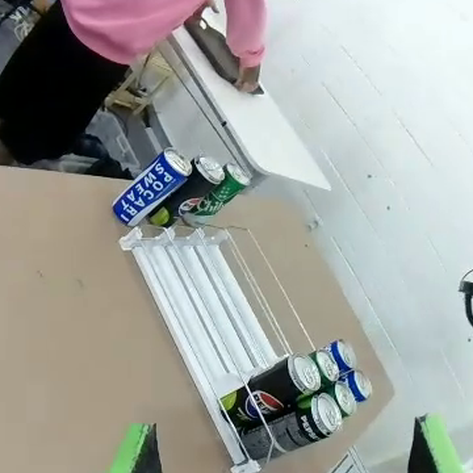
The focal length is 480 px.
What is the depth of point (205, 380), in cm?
65.3
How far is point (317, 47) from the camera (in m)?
2.141
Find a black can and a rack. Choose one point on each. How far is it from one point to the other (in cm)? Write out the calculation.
Black can: at (292, 377), depth: about 56.3 cm
Rack: at (229, 335), depth: about 74.9 cm
Offset in the image plane: about 7.7 cm
Depth offset = 74.9 - 56.3 = 18.6 cm
Total distance = sqrt(offset in the image plane^2 + depth offset^2) = sqrt(7.7^2 + 18.6^2) = 20.1 cm
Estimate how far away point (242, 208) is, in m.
1.039
